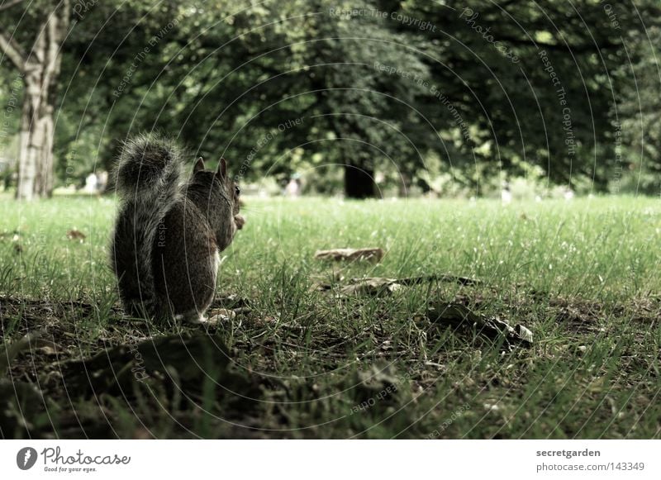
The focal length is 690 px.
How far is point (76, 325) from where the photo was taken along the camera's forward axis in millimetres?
2584

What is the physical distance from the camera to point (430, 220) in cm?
628

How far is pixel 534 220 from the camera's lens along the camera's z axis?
5.71m

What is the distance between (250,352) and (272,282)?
959 millimetres

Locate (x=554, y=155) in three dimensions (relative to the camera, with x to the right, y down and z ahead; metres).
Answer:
(4.89, -1.85, 15.12)

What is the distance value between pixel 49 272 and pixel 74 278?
13cm

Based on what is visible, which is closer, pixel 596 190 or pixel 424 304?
pixel 424 304

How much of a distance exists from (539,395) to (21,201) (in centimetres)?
932

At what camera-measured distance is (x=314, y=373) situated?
2191mm

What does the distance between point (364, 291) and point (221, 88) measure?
11745 millimetres

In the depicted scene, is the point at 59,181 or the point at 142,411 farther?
the point at 59,181

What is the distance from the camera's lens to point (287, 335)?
103 inches

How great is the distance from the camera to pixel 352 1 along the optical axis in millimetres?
12031

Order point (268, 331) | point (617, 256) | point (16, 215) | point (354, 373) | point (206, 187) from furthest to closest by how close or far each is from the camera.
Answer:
point (16, 215)
point (617, 256)
point (206, 187)
point (268, 331)
point (354, 373)

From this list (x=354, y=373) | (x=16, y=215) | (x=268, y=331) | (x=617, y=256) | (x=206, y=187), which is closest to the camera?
(x=354, y=373)

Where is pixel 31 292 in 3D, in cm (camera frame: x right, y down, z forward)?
(-139, 24, 321)

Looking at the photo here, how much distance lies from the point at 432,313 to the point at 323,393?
97cm

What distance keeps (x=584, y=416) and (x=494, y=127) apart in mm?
13202

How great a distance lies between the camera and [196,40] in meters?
13.1

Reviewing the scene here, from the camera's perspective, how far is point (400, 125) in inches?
543

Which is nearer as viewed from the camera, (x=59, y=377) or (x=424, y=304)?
(x=59, y=377)

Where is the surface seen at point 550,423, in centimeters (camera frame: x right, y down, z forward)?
(61, 51, 190)

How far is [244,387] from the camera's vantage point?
186cm
